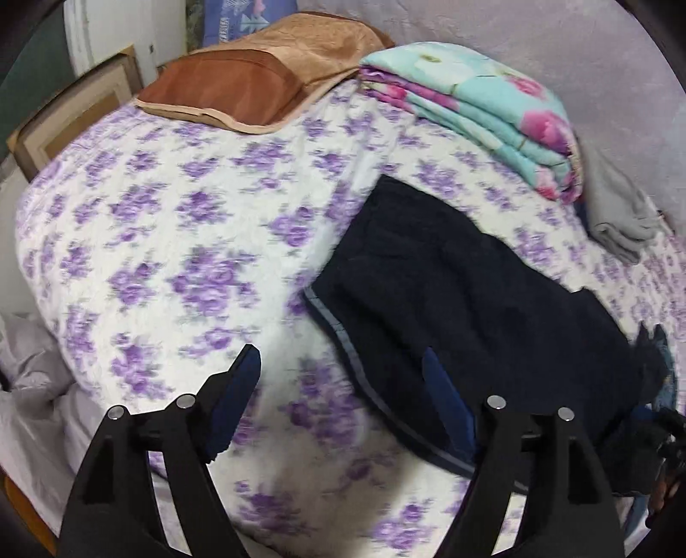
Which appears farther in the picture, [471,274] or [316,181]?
[316,181]

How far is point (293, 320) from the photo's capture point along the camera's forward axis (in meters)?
0.198

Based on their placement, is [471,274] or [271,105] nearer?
[471,274]

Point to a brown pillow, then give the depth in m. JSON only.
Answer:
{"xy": [257, 77], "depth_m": 0.291}

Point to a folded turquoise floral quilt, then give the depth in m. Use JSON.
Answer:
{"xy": [480, 107], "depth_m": 0.318}

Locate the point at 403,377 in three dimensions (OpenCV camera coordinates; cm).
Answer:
(4.3, 6.6, 17.0)

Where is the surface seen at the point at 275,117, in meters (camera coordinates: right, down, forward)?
(-0.092, -0.230, 0.307)

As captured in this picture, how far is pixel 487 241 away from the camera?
0.797ft

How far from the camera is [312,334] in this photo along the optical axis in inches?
7.66

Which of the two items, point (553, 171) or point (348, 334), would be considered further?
point (553, 171)

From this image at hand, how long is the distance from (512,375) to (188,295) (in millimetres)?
286

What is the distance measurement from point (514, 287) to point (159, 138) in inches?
19.86

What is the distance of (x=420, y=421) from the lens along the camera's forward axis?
159 mm

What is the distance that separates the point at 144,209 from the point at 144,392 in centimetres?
19.2

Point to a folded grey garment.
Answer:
(617, 210)

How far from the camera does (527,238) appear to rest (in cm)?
28.6

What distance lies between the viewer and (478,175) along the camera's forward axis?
0.327 m

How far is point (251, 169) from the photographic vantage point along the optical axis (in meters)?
0.268

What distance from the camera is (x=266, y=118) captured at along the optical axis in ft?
0.990

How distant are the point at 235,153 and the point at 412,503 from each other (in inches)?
15.81

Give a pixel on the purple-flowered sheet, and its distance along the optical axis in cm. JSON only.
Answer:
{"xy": [180, 240], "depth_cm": 21.4}
